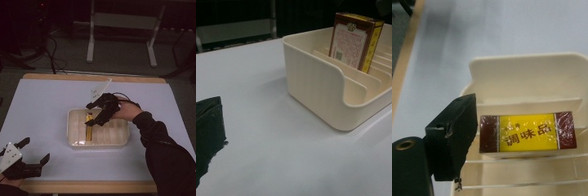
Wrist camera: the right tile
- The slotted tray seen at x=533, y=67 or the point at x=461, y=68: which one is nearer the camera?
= slotted tray seen at x=533, y=67
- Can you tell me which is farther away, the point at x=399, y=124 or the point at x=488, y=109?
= point at x=399, y=124
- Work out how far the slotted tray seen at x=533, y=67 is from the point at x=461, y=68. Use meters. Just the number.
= 0.140
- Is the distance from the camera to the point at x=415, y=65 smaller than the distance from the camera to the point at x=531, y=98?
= No.
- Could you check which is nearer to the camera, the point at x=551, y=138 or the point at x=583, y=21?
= point at x=551, y=138
